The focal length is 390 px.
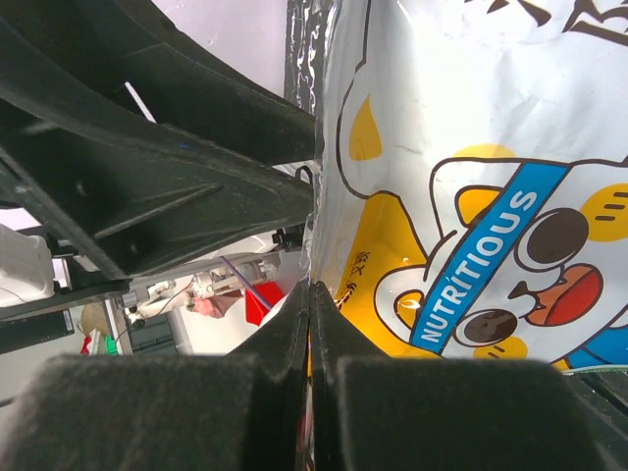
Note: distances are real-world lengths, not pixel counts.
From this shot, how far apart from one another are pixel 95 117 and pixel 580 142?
142 mm

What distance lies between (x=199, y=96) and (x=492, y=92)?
0.358 ft

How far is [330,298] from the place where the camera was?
0.122 meters

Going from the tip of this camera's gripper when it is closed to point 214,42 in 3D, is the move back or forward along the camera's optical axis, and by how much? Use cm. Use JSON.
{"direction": "forward", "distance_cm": 54.4}

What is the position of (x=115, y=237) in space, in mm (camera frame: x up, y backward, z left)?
(1, -144, 75)

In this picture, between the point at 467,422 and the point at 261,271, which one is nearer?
the point at 467,422

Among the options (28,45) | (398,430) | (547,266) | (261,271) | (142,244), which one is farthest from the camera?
(261,271)

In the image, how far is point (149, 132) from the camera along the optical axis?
0.384 ft

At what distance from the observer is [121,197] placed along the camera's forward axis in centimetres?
14.0

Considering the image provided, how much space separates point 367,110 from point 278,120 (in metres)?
0.053

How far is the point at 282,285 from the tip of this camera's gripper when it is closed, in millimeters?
865

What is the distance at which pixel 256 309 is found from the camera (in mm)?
1007

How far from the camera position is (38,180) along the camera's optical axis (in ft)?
0.385

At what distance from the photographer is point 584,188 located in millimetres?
118

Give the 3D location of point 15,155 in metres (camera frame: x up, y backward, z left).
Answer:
(0.025, -0.111, 0.087)

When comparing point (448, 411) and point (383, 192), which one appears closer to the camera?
point (448, 411)

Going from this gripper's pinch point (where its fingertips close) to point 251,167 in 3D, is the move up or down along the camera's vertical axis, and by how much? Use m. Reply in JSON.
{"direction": "up", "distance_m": 0.044}

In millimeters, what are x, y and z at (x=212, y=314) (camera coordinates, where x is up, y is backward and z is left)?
(-303, -1551, 412)

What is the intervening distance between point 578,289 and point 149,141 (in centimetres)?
15.2

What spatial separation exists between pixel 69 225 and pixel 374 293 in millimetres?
115

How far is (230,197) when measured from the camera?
0.136 meters

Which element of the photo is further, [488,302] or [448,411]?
[488,302]

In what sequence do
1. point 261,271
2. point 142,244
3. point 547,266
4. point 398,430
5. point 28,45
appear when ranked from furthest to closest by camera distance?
point 261,271, point 142,244, point 547,266, point 28,45, point 398,430

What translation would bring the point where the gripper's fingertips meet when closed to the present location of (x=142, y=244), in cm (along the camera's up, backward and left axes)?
(1.8, -0.5, 6.8)

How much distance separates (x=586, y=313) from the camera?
0.453 ft

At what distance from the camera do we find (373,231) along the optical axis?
14.2cm

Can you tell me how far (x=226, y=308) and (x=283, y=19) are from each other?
1165 millimetres
